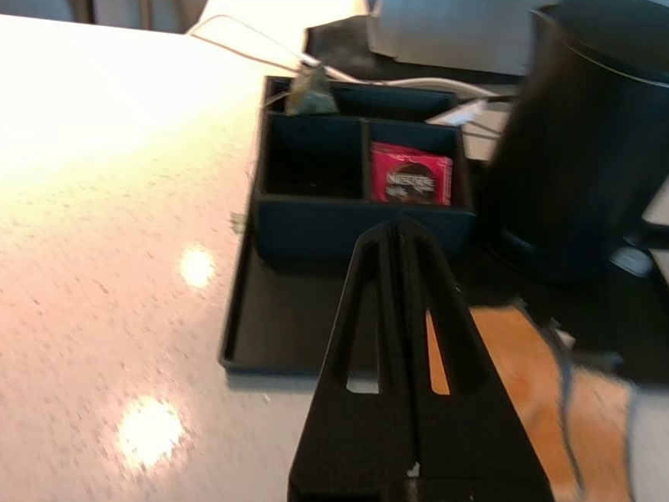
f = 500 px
Which of the cloth at (538, 378) and the surface at (397, 80) is the camera farther from? the surface at (397, 80)
Which of the kettle at (599, 132) and the surface at (90, 11) is the camera farther from? the surface at (90, 11)
Which of the surface at (223, 137) and the surface at (11, 448) is the camera farther from? the surface at (223, 137)
